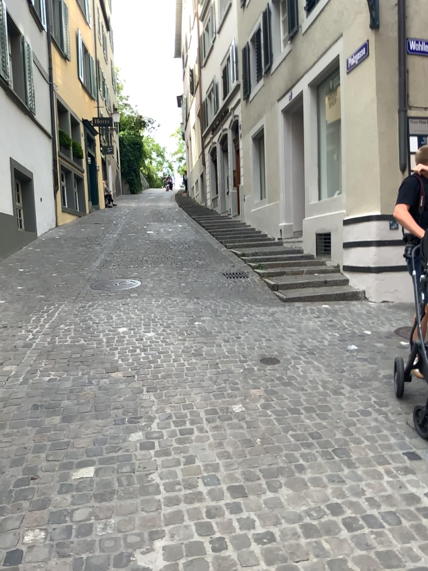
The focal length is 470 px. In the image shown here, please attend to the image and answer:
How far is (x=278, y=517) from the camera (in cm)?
213

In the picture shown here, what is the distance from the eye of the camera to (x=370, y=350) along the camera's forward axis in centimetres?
425

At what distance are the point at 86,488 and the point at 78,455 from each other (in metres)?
0.32

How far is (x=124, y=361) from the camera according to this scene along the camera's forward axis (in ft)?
13.2

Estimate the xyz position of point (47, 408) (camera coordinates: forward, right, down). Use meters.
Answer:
(3.20, -1.12, 0.87)

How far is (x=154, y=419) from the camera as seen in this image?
3051mm

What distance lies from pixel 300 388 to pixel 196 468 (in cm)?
125

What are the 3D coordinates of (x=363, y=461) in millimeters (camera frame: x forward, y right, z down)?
(2576, 818, 992)

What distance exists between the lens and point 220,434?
286 centimetres

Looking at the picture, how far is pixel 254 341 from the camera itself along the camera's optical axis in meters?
4.55

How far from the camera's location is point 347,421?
2998 mm

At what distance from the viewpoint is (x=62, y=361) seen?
402 centimetres

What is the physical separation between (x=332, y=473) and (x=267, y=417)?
2.20ft

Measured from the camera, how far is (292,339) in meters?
4.61

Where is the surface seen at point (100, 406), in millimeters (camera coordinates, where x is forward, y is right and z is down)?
(3227, -768, 863)

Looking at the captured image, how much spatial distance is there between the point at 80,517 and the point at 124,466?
420mm

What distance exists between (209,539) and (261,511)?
1.00 ft
